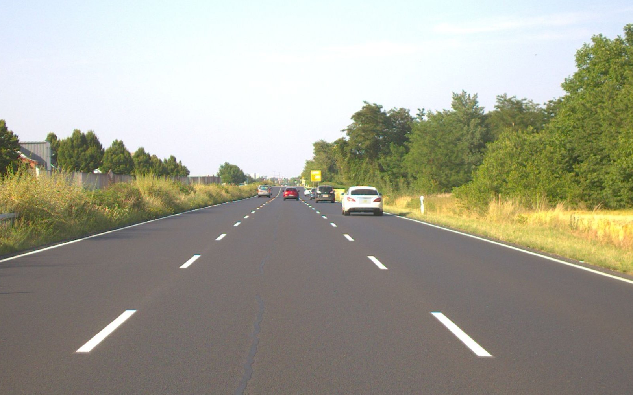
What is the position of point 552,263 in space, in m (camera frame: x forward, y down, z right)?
(25.59, 1.24, 4.46)

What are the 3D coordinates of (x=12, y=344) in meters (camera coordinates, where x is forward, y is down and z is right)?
(12.45, 1.35, -2.81)

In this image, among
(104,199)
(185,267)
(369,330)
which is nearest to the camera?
(369,330)

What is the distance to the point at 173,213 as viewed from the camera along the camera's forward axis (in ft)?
194

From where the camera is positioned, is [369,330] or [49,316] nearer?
[369,330]

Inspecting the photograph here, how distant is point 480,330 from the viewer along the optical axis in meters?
13.7

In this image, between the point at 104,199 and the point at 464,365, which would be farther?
the point at 104,199

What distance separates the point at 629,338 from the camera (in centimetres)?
1333

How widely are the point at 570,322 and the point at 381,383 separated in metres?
5.28

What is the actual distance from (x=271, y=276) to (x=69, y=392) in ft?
37.6

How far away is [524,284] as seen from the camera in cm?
2008

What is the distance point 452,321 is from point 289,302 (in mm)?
2821

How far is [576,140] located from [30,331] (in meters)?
68.1

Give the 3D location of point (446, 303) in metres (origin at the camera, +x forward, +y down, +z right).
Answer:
(17.01, 1.32, 1.64)

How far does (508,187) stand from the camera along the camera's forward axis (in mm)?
69967

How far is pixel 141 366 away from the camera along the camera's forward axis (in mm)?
10924

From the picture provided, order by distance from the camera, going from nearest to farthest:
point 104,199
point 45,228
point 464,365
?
1. point 464,365
2. point 45,228
3. point 104,199

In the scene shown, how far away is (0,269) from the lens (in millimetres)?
22711

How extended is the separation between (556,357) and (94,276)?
1083 centimetres

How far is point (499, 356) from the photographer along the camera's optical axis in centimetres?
1184

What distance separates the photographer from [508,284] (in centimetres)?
2003

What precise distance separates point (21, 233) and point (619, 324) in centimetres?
1777
